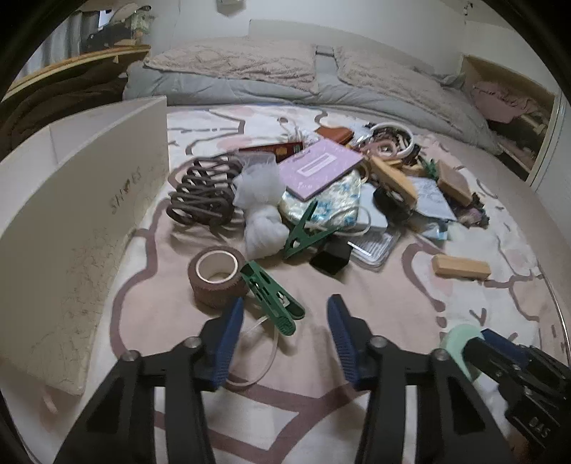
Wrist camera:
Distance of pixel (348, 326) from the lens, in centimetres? Pixel (348, 326) sits about 9.1 cm away.
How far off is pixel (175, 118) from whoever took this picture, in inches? 16.2 in from the camera.
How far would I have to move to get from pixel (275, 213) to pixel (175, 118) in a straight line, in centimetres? Roughly 43.9 cm in a straight line.
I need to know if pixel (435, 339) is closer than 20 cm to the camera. yes
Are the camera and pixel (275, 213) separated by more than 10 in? no
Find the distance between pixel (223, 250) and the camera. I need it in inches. Around 6.1 in.
